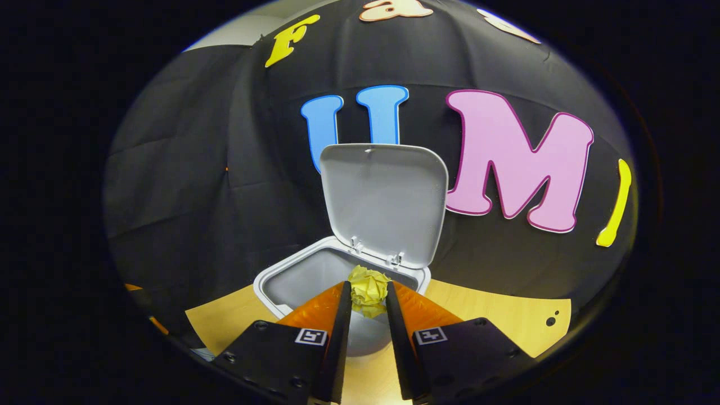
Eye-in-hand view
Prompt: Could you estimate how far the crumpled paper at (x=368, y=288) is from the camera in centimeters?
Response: 12.6 centimetres

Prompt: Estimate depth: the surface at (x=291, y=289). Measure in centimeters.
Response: 27.1 centimetres

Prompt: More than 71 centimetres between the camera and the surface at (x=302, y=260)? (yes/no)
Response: no

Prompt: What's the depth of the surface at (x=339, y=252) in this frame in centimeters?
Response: 32.7 centimetres

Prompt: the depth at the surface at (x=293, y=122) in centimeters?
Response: 46.6 centimetres

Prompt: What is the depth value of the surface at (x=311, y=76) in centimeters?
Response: 37.9 centimetres

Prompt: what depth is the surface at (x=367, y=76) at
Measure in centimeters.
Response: 33.6 centimetres

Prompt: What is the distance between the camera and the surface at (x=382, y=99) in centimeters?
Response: 34.6 centimetres

